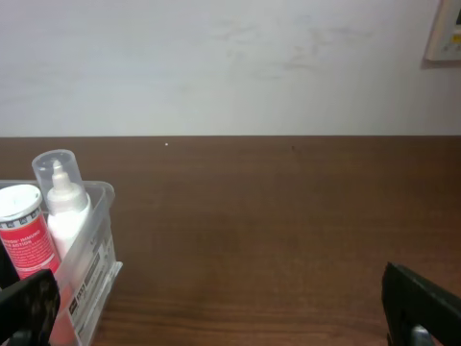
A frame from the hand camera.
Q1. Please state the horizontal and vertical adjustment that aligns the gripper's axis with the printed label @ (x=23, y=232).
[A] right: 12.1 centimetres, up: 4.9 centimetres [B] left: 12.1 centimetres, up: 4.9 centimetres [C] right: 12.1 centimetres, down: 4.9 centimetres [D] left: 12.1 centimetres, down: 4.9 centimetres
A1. [D]

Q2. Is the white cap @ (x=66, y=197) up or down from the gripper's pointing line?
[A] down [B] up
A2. [A]

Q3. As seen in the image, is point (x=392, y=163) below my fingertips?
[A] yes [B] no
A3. [B]

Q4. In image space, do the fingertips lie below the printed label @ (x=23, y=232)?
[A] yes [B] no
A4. [A]

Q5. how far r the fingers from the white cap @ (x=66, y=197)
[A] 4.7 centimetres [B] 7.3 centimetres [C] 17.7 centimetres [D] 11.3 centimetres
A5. [C]

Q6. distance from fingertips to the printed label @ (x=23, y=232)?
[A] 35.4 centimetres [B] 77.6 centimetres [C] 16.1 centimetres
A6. [C]

